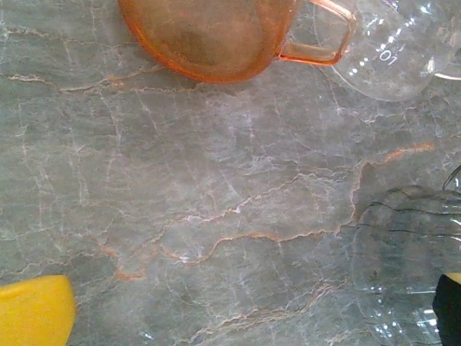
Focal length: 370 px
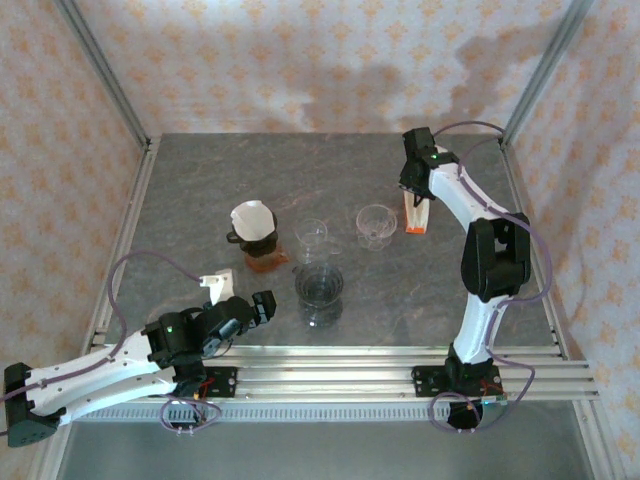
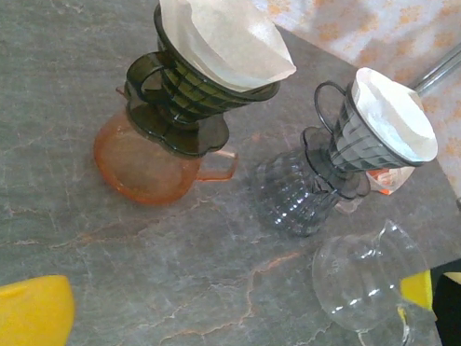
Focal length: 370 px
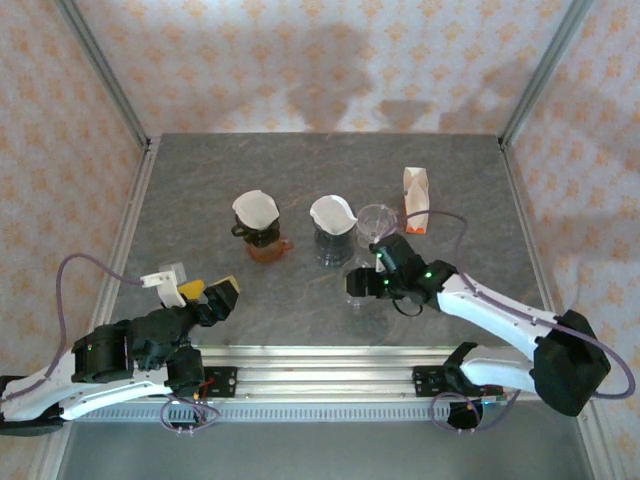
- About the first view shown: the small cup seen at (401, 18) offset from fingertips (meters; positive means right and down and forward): 0.10, -0.05, 0.19
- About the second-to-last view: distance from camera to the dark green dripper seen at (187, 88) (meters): 0.25
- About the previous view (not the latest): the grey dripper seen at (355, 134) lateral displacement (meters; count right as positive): 0.09
